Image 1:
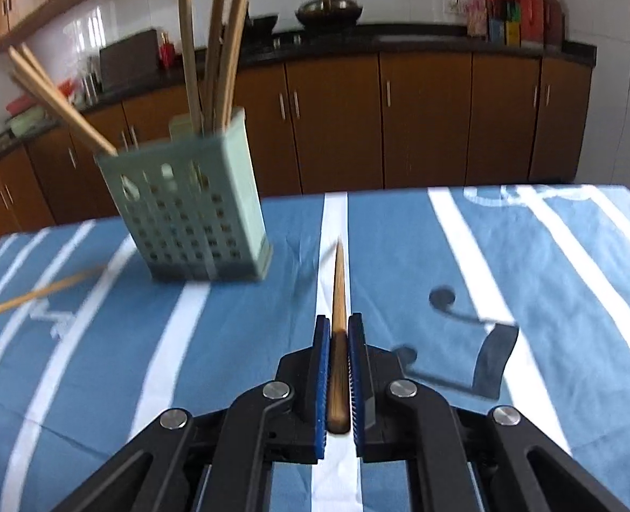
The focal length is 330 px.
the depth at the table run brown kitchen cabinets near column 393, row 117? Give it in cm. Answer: 128
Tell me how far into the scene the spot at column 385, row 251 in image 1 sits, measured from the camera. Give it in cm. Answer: 31
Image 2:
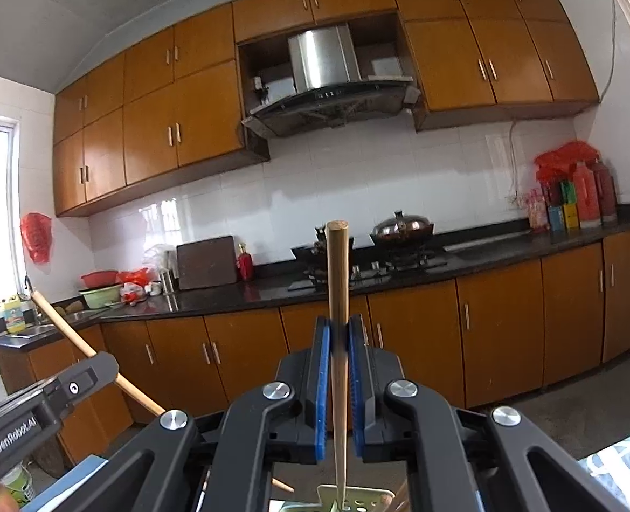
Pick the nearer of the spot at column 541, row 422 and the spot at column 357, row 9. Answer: spot at column 541, row 422
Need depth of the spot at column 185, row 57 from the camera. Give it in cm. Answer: 156
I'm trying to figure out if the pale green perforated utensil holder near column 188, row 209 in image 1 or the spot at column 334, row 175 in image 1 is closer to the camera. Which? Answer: pale green perforated utensil holder near column 188, row 209 in image 1
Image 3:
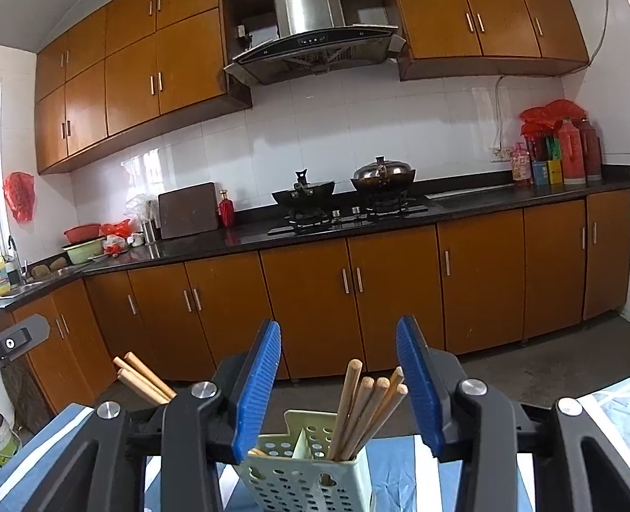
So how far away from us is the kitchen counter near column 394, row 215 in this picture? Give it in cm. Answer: 138
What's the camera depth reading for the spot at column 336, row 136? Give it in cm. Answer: 178
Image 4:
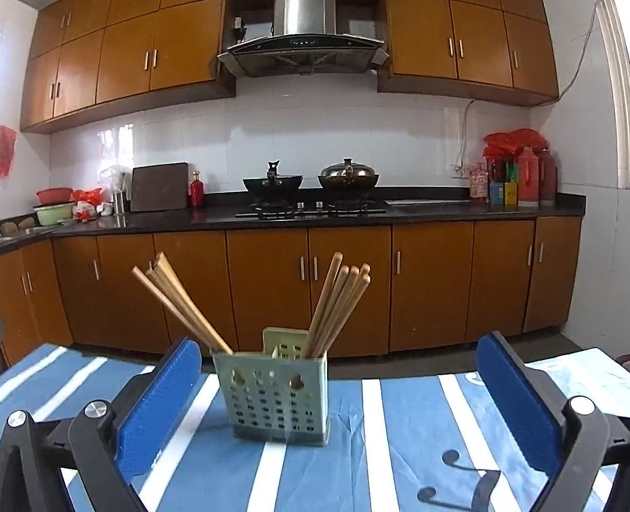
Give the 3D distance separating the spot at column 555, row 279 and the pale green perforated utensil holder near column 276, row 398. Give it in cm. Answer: 178
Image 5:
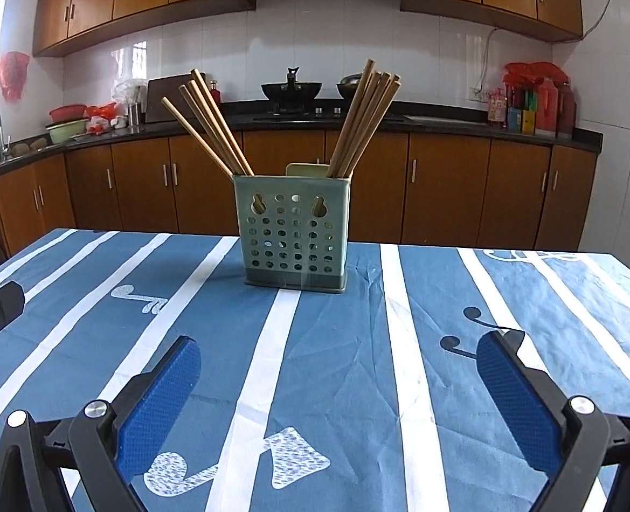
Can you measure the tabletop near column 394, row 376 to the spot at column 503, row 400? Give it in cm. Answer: 20
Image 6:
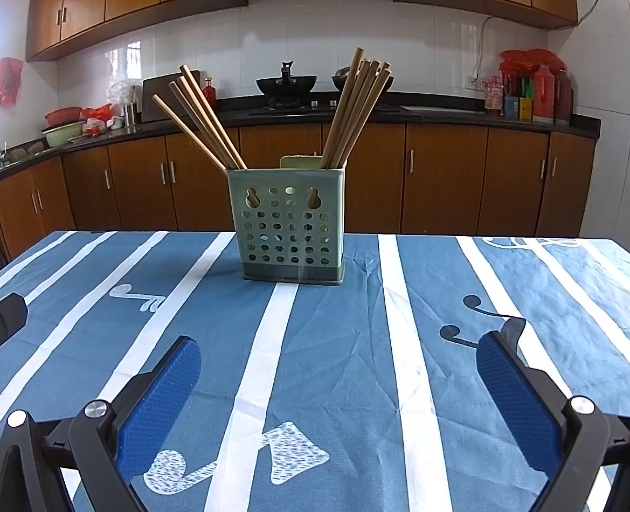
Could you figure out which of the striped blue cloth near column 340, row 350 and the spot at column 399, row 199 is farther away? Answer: spot at column 399, row 199
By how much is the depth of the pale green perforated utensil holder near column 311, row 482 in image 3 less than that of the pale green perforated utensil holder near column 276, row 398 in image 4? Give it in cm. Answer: 11
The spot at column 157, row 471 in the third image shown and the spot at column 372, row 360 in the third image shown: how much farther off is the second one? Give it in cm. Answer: 110
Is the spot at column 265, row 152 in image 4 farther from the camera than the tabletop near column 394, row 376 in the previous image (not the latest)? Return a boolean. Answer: True
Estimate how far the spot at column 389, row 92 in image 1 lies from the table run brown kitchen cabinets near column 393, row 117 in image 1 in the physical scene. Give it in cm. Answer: 11
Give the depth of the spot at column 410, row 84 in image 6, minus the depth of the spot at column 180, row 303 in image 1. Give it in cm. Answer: 145
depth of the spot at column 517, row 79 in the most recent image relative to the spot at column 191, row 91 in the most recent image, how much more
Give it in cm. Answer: 124
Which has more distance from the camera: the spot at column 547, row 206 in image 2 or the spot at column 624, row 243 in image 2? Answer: spot at column 547, row 206 in image 2
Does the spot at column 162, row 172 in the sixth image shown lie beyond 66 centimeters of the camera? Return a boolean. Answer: True
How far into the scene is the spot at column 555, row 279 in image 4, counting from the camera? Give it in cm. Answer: 150
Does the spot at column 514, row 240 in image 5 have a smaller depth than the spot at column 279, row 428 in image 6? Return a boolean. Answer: False
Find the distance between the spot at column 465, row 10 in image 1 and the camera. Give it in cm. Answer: 137
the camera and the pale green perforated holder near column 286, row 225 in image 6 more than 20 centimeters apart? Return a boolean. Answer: True
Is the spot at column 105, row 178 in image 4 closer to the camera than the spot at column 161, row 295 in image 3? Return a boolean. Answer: False
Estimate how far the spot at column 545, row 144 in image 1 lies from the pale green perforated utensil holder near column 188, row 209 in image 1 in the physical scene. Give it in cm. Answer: 171
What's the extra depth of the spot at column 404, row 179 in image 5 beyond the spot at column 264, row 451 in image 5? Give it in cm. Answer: 125
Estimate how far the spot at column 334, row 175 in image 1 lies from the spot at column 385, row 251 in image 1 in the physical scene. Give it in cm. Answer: 119
